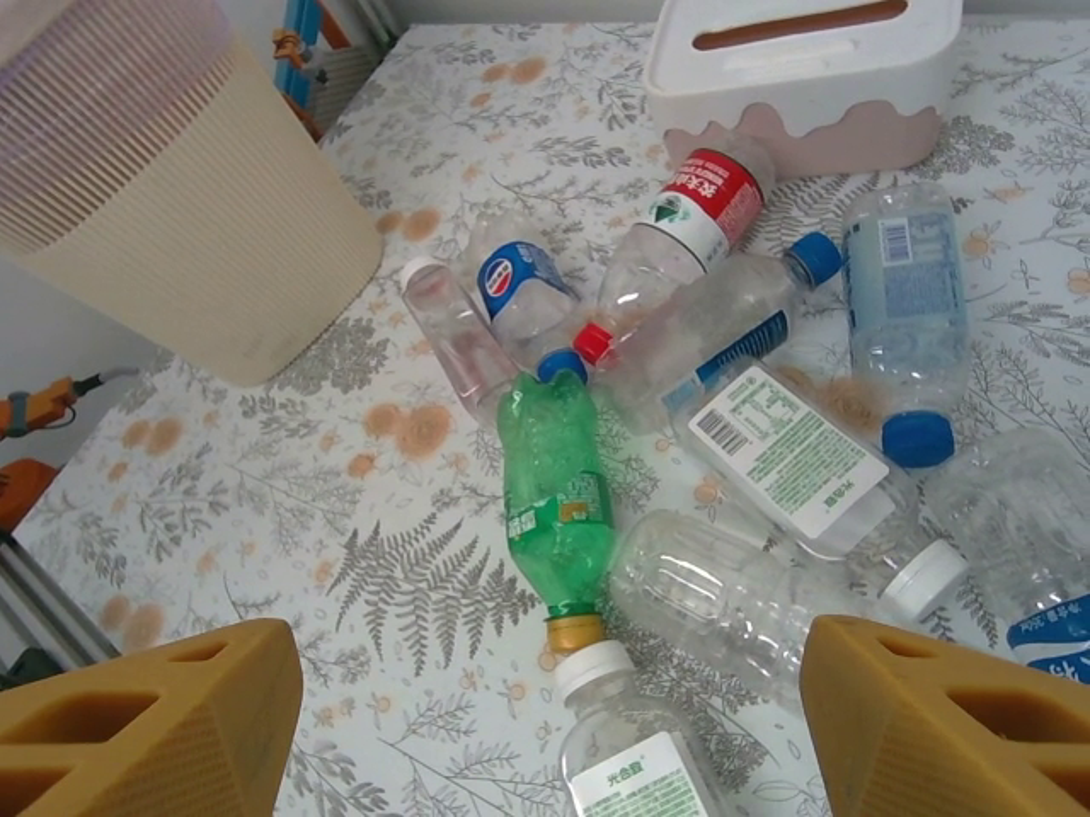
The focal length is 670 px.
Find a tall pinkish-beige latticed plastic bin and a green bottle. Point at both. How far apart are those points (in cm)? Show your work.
Tall pinkish-beige latticed plastic bin: pixel (167, 194), depth ≈ 44.0 cm
Green bottle: pixel (554, 484), depth ≈ 37.4 cm
Offset across the image ≈ 31.4 cm
Depth offset = 44.0 − 37.4 = 6.6 cm
Distance = √(offset across the image² + depth offset²) = √(31.4² + 6.6²) = 32.1 cm
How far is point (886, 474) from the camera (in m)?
0.323
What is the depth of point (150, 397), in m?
0.648
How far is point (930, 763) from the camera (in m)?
0.065
